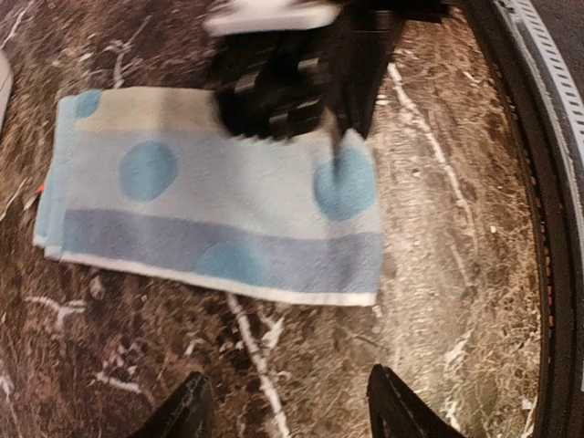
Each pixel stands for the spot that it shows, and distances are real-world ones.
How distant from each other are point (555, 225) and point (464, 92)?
5.23 inches

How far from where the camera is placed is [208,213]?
0.632 feet

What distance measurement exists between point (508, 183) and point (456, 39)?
0.463 ft

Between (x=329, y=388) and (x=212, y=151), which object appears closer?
(x=329, y=388)

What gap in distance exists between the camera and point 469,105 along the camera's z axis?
8.27 inches

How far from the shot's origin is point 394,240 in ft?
0.633

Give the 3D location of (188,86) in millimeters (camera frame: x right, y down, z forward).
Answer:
(-75, -104, 222)

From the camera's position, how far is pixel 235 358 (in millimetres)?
183

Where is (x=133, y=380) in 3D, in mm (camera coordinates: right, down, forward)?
(-105, 111, 181)

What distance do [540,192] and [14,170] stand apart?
46.6 cm

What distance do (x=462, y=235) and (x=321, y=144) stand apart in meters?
0.115

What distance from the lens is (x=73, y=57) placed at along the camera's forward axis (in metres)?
0.240

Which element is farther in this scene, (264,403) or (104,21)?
(104,21)

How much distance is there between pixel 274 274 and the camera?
18.7 centimetres

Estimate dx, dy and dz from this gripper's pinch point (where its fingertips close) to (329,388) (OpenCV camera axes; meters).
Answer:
(0.026, 0.052, 0.084)

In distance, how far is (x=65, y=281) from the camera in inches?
7.72

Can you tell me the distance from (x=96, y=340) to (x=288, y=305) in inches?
5.63

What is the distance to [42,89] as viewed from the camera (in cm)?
23.5

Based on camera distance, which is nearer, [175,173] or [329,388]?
[329,388]

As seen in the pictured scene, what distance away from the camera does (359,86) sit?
0.146 m

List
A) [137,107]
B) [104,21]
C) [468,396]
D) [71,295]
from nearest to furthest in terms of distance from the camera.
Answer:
1. [468,396]
2. [71,295]
3. [137,107]
4. [104,21]

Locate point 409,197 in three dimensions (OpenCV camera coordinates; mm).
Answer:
(83, -15, 198)

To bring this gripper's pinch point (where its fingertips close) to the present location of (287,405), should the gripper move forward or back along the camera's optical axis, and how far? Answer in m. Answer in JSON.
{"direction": "back", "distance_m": 0.021}

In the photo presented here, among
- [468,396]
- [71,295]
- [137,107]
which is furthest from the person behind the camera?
[137,107]

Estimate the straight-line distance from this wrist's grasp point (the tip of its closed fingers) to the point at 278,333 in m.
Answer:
0.094

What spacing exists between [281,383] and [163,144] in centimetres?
17.9

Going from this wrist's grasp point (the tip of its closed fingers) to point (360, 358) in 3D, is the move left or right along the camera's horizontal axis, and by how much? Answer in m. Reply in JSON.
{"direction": "right", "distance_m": 0.046}
